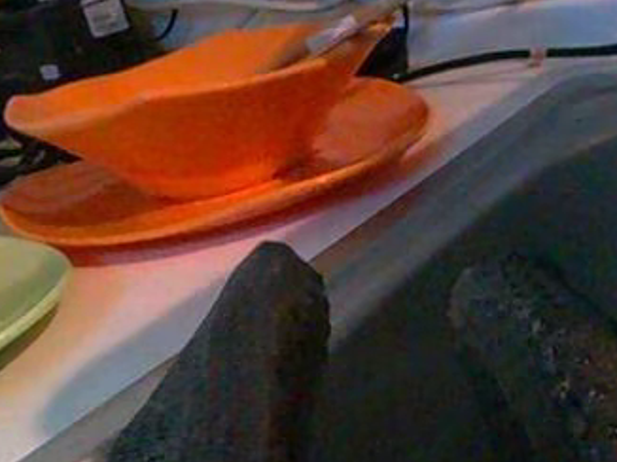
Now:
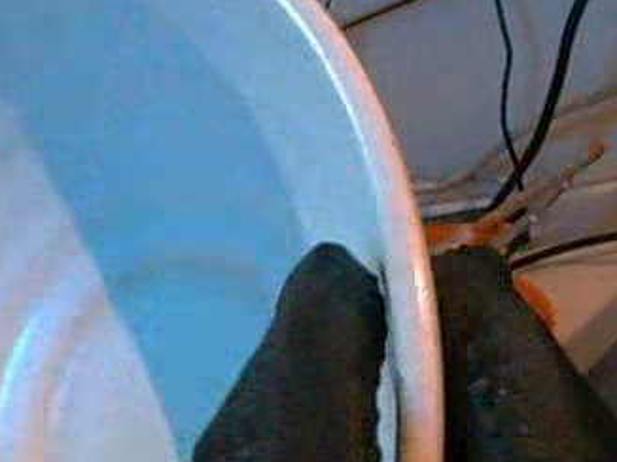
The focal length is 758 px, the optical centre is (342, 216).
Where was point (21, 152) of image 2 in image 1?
out of view
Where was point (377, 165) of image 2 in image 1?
moved
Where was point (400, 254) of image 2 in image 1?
moved
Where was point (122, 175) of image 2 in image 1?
out of view
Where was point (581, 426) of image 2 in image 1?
on the gripper
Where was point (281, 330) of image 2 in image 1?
on the gripper
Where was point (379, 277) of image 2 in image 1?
on the gripper
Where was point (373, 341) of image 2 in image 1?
on the gripper
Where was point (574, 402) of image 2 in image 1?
on the gripper
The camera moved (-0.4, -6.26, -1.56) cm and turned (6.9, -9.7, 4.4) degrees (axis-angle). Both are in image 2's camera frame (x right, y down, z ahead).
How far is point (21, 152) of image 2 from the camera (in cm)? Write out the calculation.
In image 1: out of view, so can't triangulate
Estimated depth ≈ 15.7 cm
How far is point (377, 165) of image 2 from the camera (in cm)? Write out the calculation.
In image 1: it moved, so can't triangulate
Estimated depth ≈ 7.9 cm
